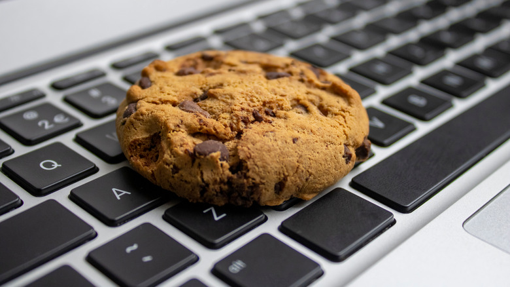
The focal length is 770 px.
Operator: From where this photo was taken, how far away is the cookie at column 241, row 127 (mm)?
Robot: 173 millimetres
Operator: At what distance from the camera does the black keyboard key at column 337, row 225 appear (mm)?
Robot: 167 millimetres
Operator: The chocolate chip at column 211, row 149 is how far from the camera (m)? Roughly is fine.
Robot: 0.17 metres
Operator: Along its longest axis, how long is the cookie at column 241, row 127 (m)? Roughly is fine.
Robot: 0.06 metres
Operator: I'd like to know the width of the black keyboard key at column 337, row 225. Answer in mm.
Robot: 15 millimetres
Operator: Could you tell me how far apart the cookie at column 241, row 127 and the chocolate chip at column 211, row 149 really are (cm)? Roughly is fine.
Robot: 1 centimetre
